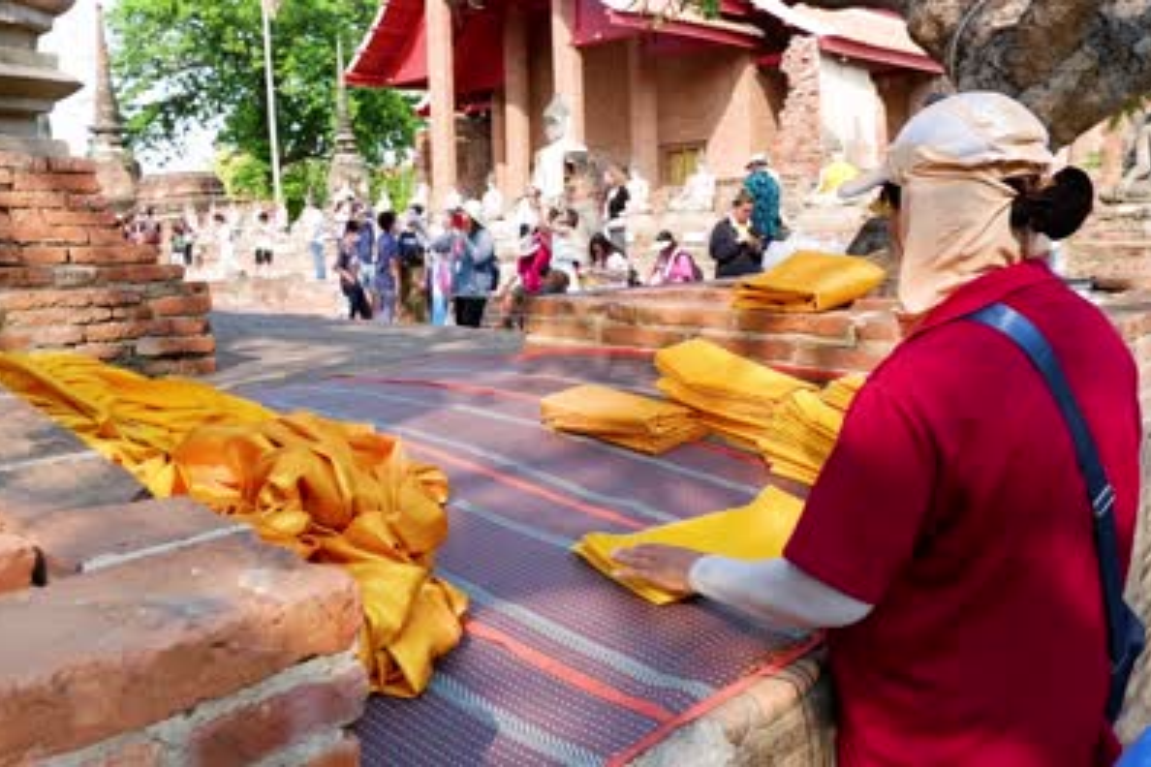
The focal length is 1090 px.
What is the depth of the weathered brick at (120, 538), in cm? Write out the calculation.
Endpoints: (44, 568), (246, 527)
Physical size ≈ 28.9 cm
Size in pixels = sqrt((246 - 44)^2 + (568 - 527)^2) = 206 px
Depth = focal length * physical size / size in pixels = 1090 * 28.9 / 206 = 152.9 cm
